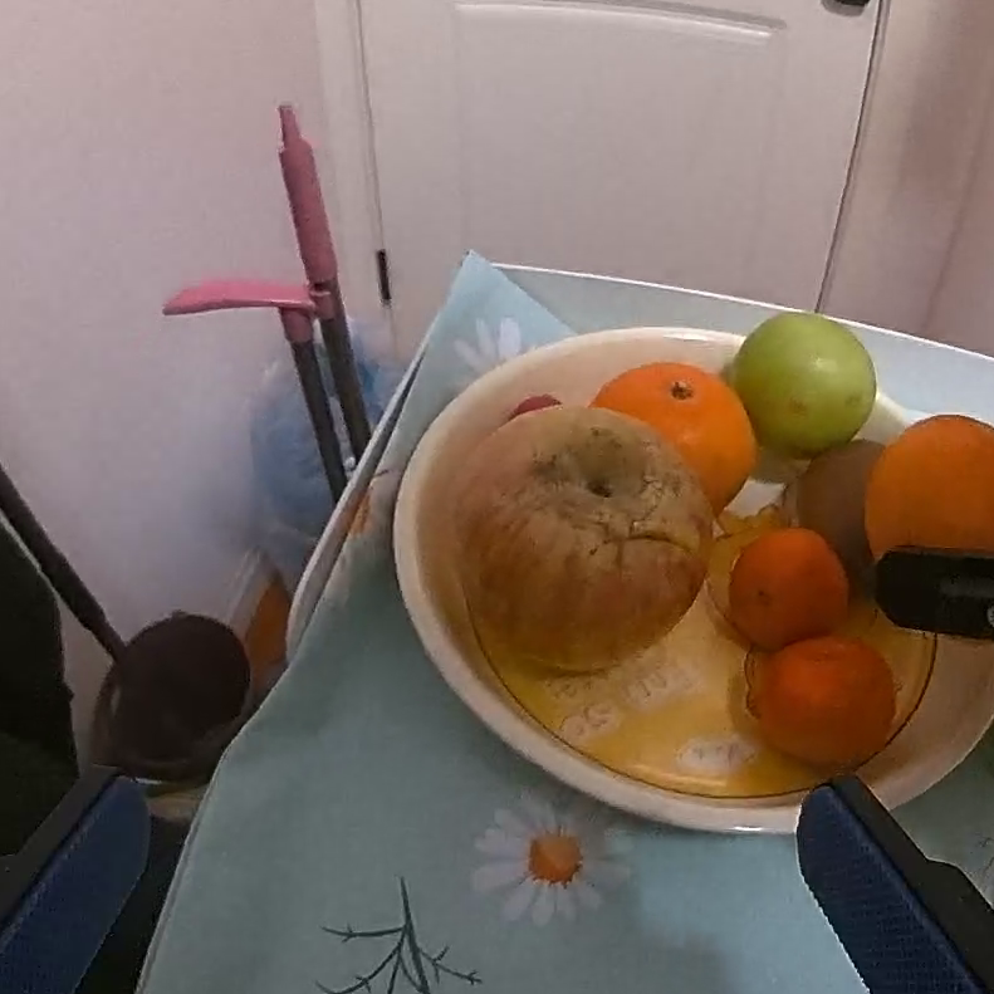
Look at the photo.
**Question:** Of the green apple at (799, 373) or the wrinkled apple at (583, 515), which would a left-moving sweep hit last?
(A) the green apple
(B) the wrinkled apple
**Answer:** B

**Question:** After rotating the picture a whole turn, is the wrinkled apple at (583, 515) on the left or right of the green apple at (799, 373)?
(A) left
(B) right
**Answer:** A

